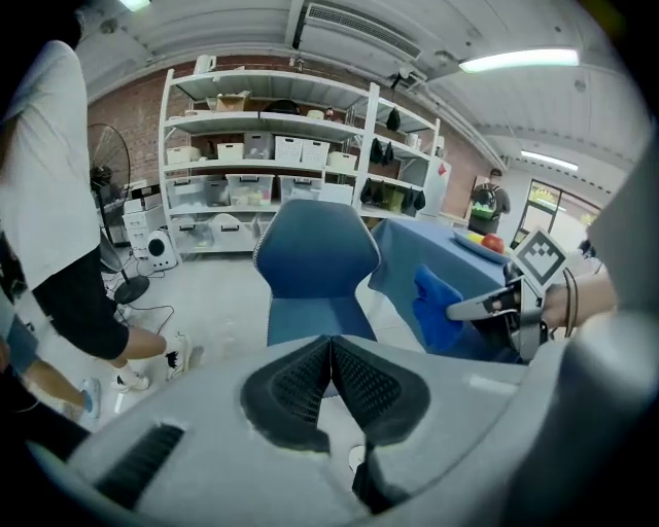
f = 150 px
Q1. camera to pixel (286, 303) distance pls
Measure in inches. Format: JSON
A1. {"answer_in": 24.1}

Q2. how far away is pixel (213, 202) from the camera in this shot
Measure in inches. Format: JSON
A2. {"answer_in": 47.7}

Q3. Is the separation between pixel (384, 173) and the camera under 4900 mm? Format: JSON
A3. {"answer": true}

